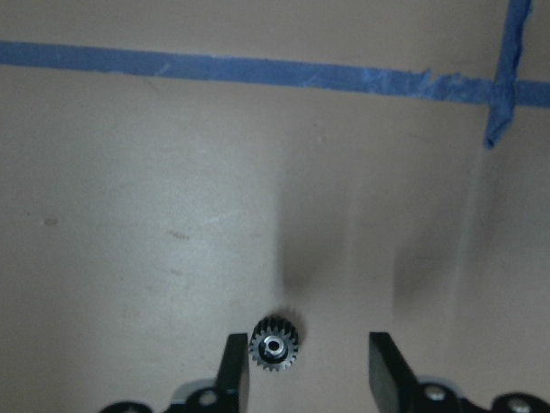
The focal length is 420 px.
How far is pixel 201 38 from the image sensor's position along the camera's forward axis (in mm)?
174

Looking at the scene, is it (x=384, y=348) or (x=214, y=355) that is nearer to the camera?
(x=384, y=348)

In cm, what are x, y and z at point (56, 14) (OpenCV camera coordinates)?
(-9.3, -8.2, 17.7)

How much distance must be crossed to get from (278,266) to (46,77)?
132 millimetres

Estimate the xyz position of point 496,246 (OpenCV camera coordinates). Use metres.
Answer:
(0.095, 0.017, 0.178)

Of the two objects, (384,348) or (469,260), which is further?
(469,260)

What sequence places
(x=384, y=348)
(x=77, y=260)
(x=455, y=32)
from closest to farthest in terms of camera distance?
(x=384, y=348) → (x=455, y=32) → (x=77, y=260)

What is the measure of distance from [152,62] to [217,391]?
0.437 ft

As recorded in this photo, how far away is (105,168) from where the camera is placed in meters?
0.187

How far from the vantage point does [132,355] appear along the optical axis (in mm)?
203

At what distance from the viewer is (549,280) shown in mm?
179

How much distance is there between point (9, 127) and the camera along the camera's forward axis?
18.8 cm

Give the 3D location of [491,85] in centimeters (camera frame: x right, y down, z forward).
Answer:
(8.7, -4.9, 16.7)

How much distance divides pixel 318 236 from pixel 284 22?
0.090 meters

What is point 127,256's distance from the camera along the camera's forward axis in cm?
19.4

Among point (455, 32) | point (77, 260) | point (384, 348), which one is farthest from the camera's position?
point (77, 260)

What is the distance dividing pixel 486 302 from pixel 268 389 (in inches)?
4.24

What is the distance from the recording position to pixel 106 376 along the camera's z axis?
20.6 centimetres

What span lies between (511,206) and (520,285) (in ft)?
0.115

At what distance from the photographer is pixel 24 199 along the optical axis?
0.193 m

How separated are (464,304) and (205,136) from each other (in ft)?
0.444

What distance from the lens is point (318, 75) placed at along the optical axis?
0.565ft

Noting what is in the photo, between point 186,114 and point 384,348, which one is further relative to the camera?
point 186,114
